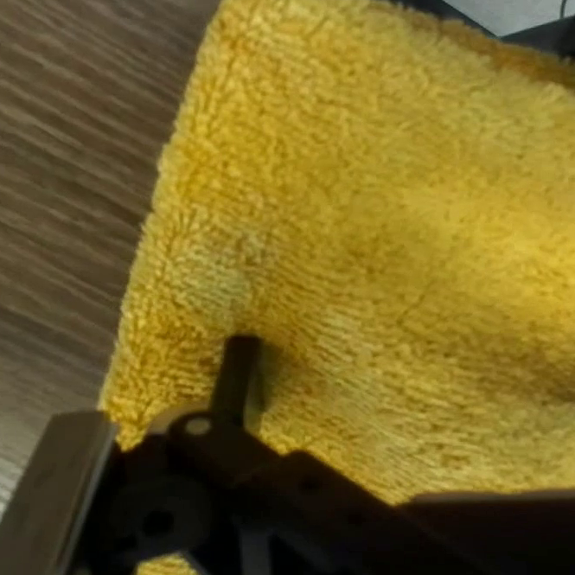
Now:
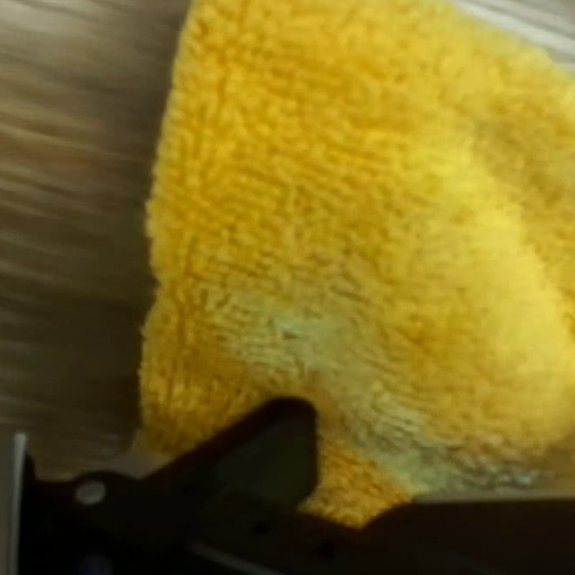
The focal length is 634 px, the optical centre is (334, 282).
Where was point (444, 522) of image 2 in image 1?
on the gripper
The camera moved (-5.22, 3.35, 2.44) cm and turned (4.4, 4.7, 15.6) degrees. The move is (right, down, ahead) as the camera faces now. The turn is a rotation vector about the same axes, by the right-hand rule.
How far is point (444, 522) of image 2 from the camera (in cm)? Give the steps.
In image 1: it moves with the camera, so can't triangulate
Estimated depth ≈ 8.7 cm
